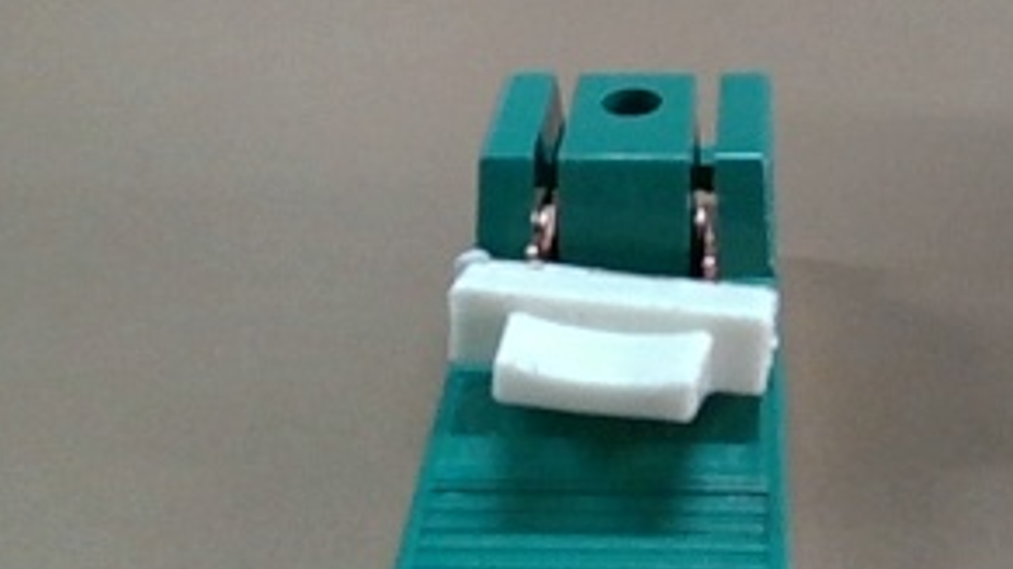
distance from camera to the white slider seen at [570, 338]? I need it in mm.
approx. 154mm
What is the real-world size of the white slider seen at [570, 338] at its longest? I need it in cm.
approx. 3.7cm
